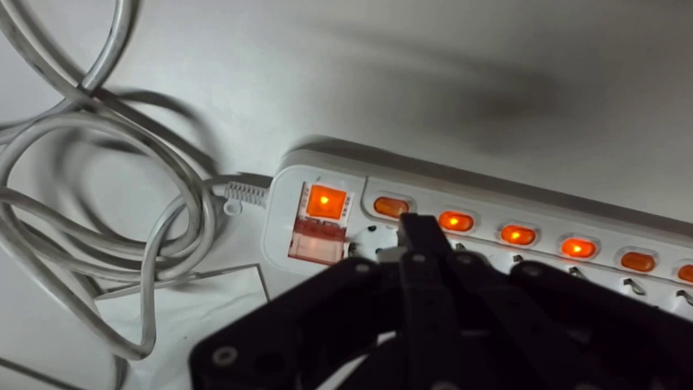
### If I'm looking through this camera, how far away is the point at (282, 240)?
Roughly 25.4 cm.

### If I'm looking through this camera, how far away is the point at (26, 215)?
Roughly 28.0 cm.

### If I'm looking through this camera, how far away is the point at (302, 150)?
Roughly 26.5 cm.

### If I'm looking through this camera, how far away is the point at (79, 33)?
Roughly 24.7 cm.

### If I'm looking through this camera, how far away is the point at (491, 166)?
Roughly 28.3 cm.

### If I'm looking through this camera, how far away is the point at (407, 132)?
Roughly 27.4 cm.

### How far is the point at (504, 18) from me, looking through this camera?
It's roughly 24.9 cm from the lens.

